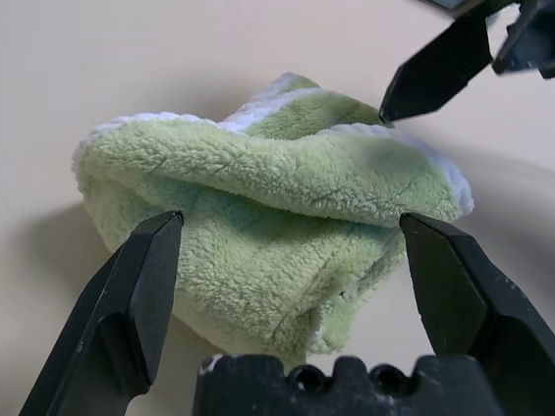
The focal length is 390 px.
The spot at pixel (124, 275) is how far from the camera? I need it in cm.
8.2 cm
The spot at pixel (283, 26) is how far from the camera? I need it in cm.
33.7 cm
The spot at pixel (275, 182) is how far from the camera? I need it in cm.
14.3 cm
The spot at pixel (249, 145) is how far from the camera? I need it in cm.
14.8 cm
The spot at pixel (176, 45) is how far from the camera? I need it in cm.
29.4 cm
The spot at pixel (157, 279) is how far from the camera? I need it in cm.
9.4 cm
